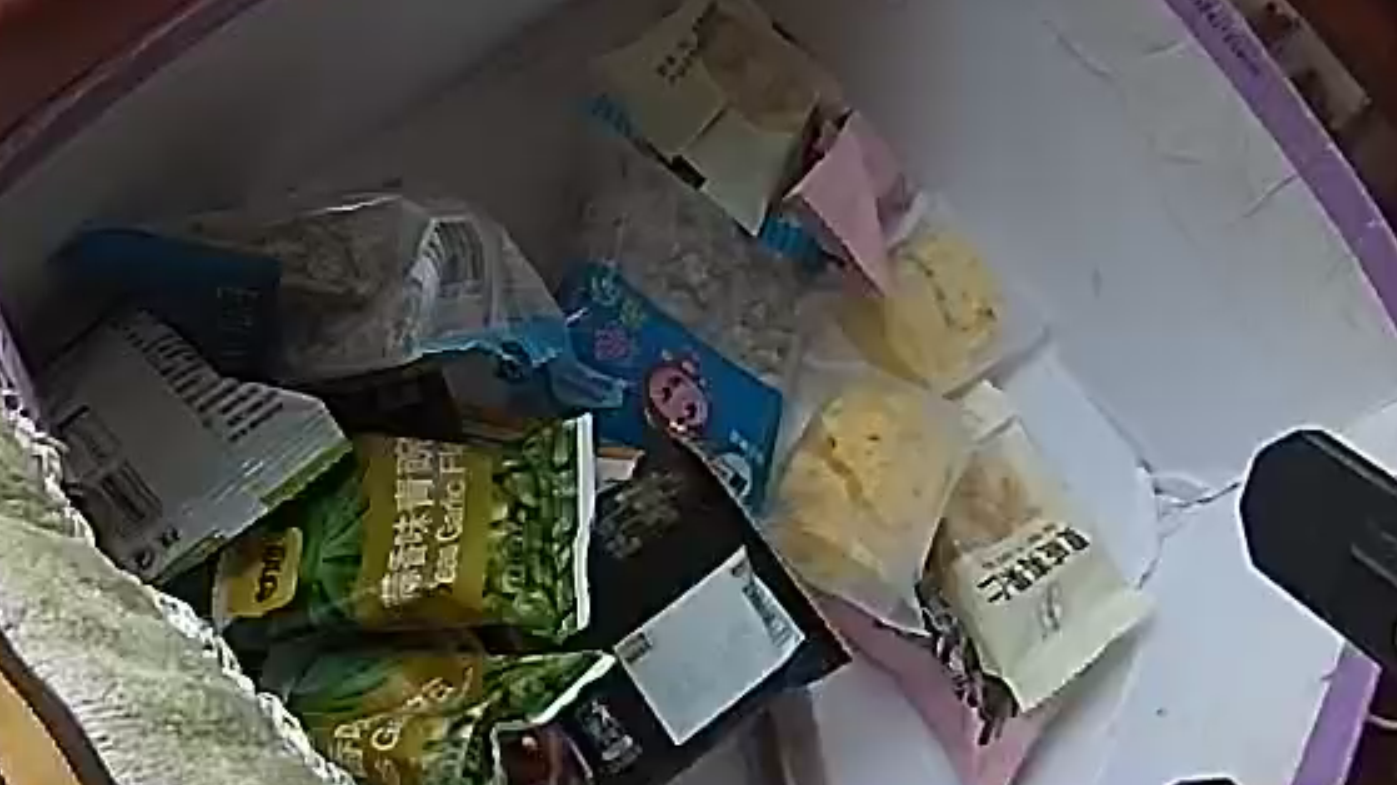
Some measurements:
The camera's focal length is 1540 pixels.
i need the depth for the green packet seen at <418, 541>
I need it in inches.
10.9 in.
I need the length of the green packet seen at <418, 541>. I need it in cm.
6.4 cm.
